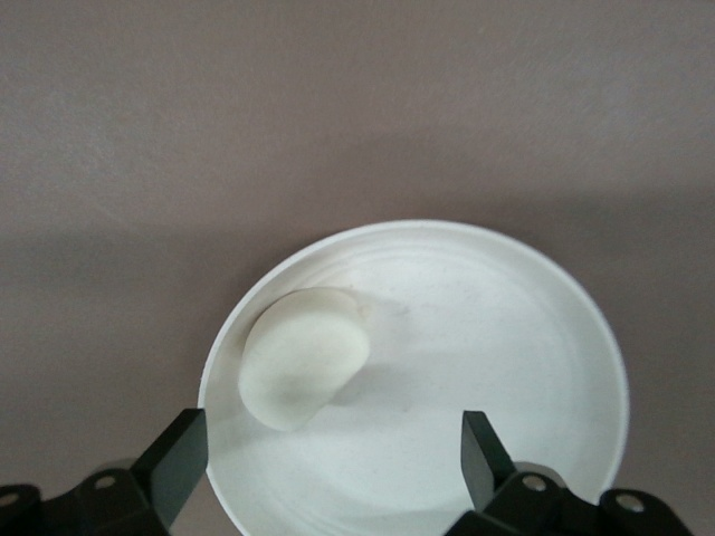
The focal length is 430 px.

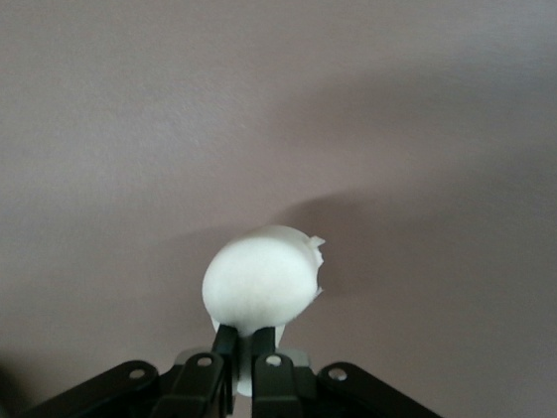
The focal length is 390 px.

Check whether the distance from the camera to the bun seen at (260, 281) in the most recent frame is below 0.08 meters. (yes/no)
No.
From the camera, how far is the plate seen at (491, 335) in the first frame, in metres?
Somewhere near 0.213 meters.
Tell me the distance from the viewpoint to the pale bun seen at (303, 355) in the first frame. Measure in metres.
0.188 meters or so.
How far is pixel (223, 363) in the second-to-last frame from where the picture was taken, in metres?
Estimated at 0.199 meters.
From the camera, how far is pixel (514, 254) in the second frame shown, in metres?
Estimated at 0.213 meters.
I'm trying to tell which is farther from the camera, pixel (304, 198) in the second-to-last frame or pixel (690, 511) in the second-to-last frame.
Farther: pixel (690, 511) in the second-to-last frame
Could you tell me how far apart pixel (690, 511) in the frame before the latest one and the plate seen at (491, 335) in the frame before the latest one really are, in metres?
Roughly 0.159 meters.
